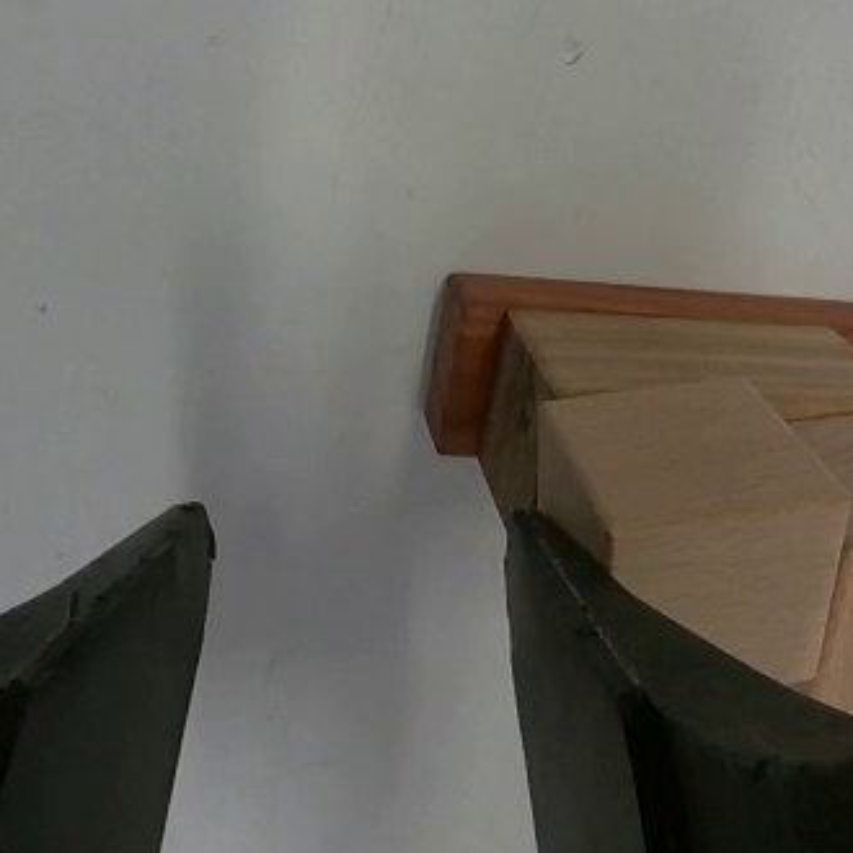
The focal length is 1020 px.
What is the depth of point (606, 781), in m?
0.079
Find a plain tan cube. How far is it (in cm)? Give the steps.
Pixel: (683, 482)
Opposite edges: (592, 397), (825, 614)
Span in pixels = sqrt((825 - 592)**2 + (614 - 397)**2) = 318 px
True span ~ 4.0 cm
Distance from the camera = focal length * true span / span in pixels = 1020 * 4.0 / 318 = 12.8 cm
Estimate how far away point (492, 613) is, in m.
0.218
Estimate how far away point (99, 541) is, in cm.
19.5
